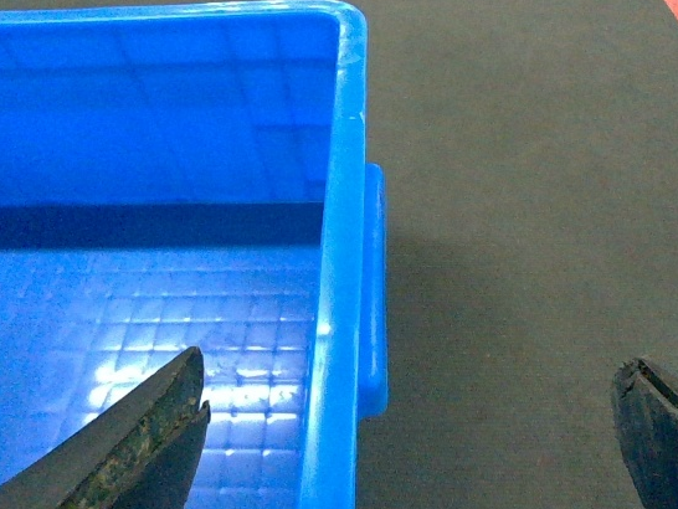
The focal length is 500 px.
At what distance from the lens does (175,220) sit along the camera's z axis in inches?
16.10

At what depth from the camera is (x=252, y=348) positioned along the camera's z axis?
34.0 cm

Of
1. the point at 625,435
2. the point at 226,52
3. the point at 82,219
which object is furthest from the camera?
the point at 82,219

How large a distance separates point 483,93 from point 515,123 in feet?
0.193

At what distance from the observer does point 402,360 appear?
0.333 meters

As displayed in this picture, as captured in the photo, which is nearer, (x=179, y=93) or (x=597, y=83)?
(x=179, y=93)

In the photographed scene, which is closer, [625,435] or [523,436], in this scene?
[625,435]

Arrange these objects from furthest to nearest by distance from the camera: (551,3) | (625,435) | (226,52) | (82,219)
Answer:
(551,3) → (82,219) → (226,52) → (625,435)

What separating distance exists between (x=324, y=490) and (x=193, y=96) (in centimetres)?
26.2

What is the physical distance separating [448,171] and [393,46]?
0.750ft

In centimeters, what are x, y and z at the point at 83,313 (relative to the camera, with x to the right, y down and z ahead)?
(-18.4, 4.3, 36.8)

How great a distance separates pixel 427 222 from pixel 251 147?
15.4 centimetres

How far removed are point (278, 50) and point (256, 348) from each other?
191 mm

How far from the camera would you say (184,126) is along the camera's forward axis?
0.342 meters

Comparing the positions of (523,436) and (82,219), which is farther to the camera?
(82,219)

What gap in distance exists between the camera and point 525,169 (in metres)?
0.443

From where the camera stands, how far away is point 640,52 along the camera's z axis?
553 mm

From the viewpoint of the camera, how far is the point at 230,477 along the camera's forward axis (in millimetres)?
290

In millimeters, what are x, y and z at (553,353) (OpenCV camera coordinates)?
(144, 67, 328)

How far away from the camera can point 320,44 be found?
0.943 ft

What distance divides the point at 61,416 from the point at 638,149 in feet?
1.684

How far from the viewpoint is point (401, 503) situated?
0.278 meters

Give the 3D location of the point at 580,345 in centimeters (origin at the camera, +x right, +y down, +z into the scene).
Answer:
(16.4, 6.2, 32.9)
